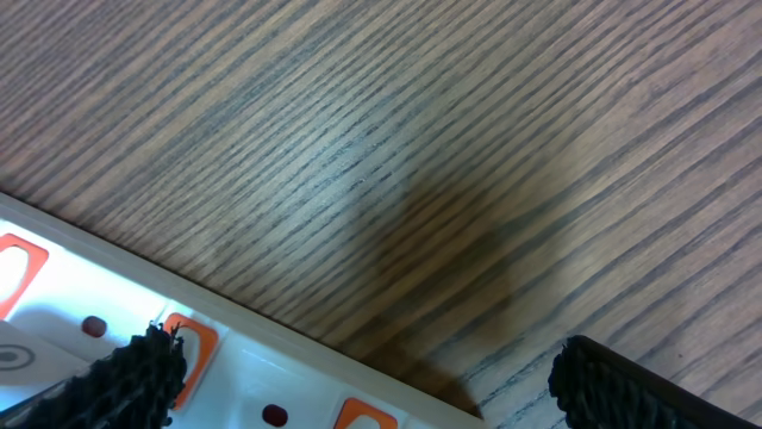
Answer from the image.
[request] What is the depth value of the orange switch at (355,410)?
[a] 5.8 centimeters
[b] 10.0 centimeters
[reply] b
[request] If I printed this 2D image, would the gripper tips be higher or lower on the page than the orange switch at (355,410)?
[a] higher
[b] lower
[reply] a
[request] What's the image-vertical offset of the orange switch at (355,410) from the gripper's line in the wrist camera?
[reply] 1.8 centimeters down
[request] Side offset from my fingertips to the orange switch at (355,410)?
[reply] 0.6 centimeters to the left
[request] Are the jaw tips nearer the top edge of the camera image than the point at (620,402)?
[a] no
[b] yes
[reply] b
